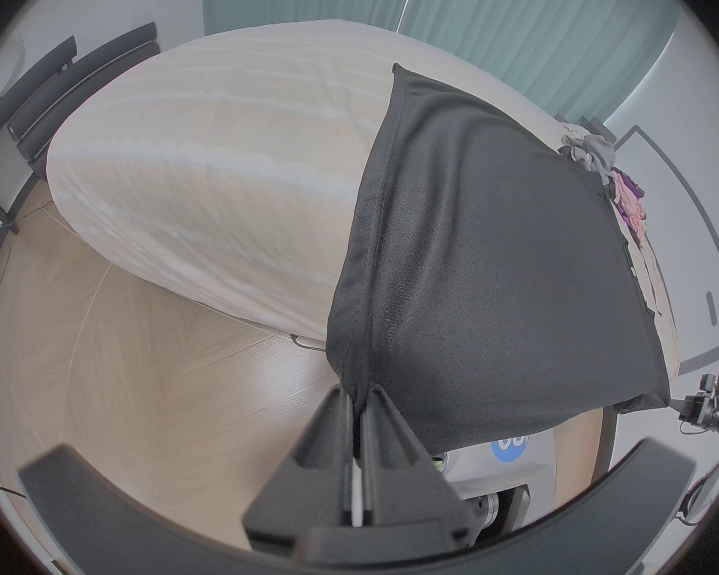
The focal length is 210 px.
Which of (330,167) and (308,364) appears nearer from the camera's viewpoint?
(330,167)

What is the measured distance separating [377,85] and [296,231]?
0.22m

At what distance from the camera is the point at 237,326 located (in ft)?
1.51

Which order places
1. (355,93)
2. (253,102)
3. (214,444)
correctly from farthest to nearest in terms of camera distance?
(214,444), (355,93), (253,102)

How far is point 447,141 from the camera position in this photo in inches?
5.72

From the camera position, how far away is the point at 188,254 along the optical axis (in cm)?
17.9

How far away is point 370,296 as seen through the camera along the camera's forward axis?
112 millimetres

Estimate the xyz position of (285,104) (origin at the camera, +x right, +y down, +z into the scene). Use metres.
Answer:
(-0.063, -0.155, 0.137)

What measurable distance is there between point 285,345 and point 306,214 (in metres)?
0.43

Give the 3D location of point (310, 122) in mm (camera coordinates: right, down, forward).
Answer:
(-38, -125, 133)

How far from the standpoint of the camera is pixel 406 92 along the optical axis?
16.9cm

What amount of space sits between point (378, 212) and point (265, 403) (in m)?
0.49

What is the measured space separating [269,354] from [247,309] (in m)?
0.24

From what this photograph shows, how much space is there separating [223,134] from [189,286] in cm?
22.9

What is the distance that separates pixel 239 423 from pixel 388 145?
0.57m

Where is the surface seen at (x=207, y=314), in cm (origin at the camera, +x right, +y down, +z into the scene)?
(-37.4, 7.1, 45.4)

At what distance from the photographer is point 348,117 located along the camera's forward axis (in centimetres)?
14.5

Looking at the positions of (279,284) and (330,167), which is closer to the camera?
(330,167)

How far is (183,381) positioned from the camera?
38.6 cm

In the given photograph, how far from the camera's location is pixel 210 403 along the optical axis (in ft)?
1.28

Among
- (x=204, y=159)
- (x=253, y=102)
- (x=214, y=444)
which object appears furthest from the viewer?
(x=214, y=444)

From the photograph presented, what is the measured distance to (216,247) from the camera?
158mm

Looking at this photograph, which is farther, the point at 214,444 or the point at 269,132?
the point at 214,444
